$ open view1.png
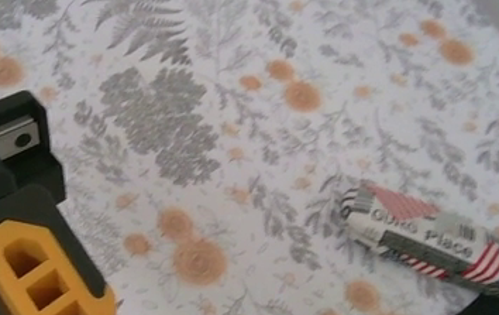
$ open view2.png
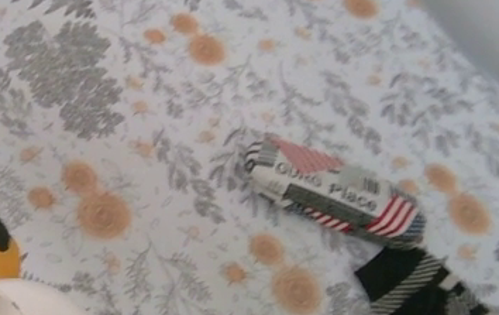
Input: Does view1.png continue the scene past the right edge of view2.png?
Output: no
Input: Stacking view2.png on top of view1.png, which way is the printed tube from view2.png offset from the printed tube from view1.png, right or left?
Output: left
